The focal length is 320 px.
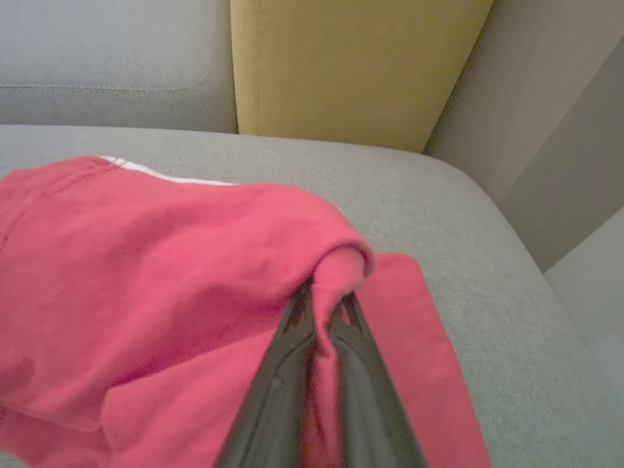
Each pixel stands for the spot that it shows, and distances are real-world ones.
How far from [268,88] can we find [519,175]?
0.338 metres

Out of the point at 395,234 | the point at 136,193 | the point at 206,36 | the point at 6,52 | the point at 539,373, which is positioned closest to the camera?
the point at 136,193

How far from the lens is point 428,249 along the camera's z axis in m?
0.281

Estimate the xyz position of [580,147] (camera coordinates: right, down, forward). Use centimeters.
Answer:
(30.0, -9.7, 35.3)

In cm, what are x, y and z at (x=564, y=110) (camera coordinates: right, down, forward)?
(26.9, -13.2, 33.8)

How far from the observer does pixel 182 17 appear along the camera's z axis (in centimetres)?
60.4

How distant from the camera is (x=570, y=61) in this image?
1.086 feet

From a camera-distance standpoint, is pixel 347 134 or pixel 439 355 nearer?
pixel 439 355

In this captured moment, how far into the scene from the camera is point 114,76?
0.459m

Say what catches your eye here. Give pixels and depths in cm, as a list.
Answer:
- garment (129, 259): 12.2 cm

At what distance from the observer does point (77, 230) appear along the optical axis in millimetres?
127

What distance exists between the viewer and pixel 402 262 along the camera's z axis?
24.0cm

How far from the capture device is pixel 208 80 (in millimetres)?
512

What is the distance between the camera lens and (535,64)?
37.0 cm

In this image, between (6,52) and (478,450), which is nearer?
(478,450)

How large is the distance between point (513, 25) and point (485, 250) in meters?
0.298

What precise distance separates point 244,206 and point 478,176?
430 millimetres
